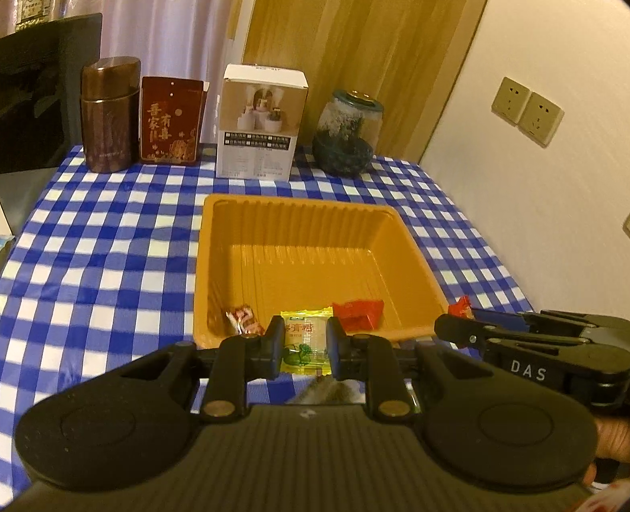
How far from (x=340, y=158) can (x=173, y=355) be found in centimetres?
53.2

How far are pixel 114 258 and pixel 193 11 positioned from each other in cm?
119.4

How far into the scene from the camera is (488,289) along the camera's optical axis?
468 mm

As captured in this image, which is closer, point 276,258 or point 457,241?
point 276,258

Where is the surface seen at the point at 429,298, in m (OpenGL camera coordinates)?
(0.137, -0.051, -0.337)

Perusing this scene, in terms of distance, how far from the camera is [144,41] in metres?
0.91

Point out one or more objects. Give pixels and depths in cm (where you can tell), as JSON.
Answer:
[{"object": "dark red box", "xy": [171, 118], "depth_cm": 41.8}, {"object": "red packet", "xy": [361, 313], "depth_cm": 32.2}, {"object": "brown canister", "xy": [109, 116], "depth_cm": 36.0}, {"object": "white box", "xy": [261, 120], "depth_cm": 43.6}, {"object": "yellow-green snack packet", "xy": [305, 341], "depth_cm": 14.2}, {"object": "glass jar", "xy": [347, 134]}]

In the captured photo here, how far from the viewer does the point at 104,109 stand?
347 mm

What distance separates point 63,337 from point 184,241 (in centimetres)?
20.4

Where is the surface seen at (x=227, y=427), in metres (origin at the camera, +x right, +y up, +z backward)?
(-0.018, -0.036, -0.054)

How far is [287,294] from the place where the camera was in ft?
1.19

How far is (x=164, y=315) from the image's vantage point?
11.51 inches

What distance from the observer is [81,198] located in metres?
0.36

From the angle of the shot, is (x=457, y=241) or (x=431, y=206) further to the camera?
(x=431, y=206)

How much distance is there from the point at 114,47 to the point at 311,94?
1100mm

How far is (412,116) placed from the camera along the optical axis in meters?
0.66

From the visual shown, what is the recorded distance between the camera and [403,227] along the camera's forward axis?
407mm

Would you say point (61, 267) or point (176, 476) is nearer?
point (176, 476)
